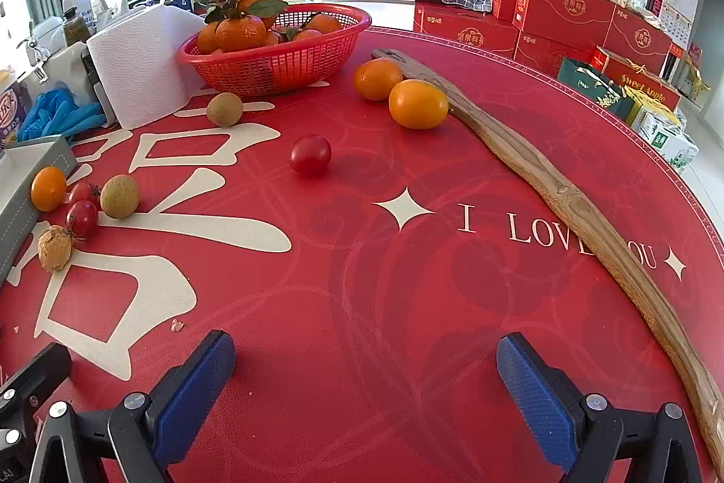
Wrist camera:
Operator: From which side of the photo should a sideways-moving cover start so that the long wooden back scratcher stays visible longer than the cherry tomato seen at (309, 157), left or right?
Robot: Left.
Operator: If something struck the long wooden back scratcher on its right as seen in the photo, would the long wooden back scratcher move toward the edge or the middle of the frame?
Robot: The middle.
